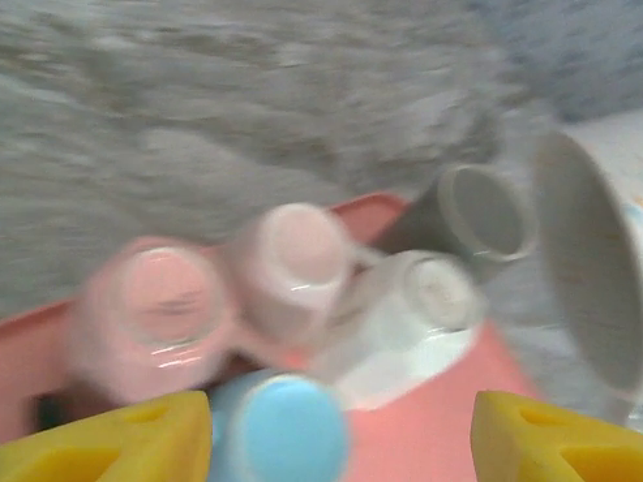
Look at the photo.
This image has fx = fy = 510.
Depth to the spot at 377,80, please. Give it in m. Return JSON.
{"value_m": 0.551}
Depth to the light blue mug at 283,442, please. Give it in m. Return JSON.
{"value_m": 0.222}
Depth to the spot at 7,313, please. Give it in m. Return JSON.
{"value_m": 0.296}
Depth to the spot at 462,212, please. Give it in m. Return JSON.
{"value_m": 0.328}
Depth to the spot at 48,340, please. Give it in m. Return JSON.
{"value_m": 0.294}
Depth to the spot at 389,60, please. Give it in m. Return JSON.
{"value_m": 0.578}
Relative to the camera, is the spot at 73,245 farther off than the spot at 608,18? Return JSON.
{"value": false}
